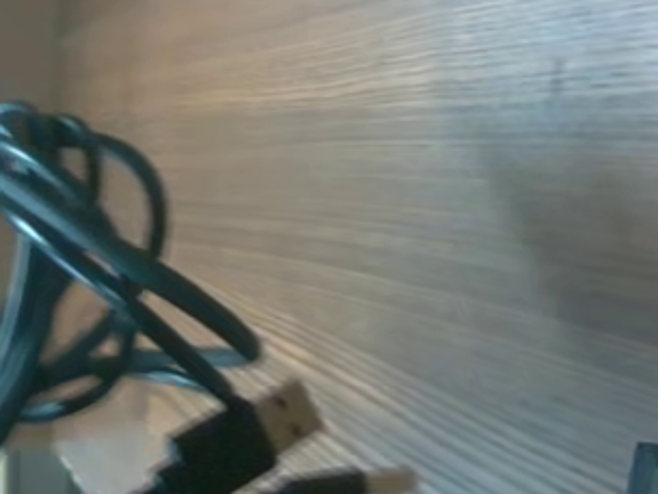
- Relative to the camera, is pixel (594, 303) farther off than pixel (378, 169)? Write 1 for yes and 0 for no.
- 0
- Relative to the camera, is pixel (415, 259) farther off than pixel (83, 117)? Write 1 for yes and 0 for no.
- 0
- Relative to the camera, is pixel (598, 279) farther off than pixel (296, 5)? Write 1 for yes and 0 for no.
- 0
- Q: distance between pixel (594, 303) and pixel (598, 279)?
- About 0.3 inches
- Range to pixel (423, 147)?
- About 12.1 inches
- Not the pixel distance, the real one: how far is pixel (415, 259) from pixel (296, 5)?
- About 6.7 inches
